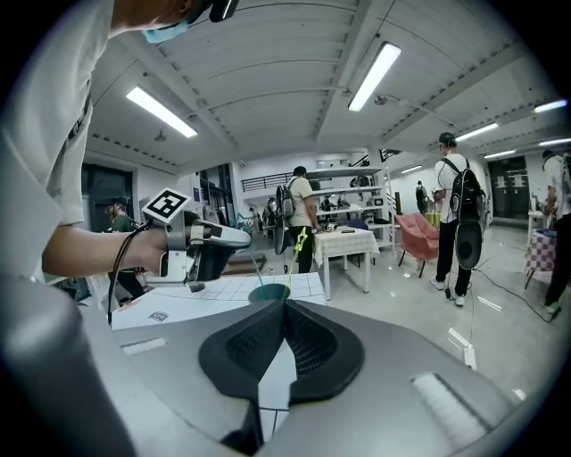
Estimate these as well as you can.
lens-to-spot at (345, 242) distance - 136 cm
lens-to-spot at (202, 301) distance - 42 cm
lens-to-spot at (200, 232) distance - 20 cm
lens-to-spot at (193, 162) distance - 288 cm
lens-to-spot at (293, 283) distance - 50 cm
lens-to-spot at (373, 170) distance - 252 cm
